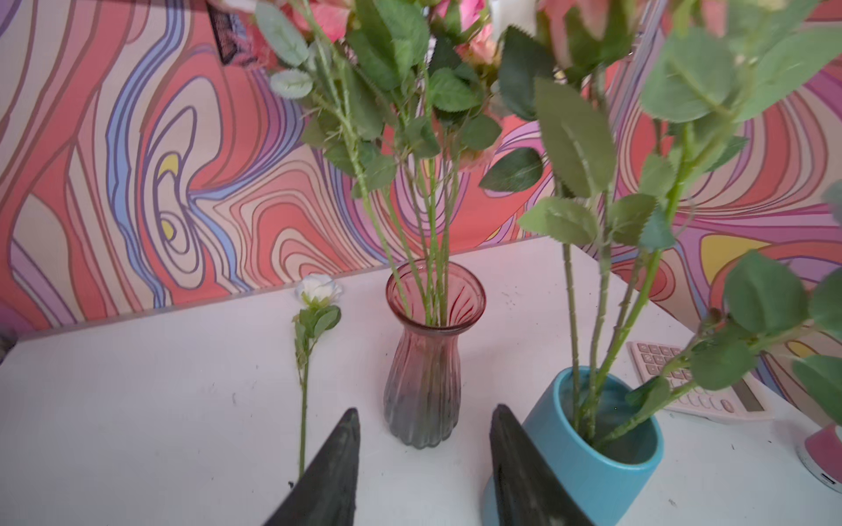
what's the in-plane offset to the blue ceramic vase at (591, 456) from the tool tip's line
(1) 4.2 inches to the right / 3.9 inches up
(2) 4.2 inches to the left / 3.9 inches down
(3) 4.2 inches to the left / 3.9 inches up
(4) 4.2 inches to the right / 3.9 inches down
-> (4) 4.2 inches to the right / 3.9 inches down
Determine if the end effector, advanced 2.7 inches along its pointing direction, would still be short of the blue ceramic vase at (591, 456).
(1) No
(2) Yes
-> (1) No
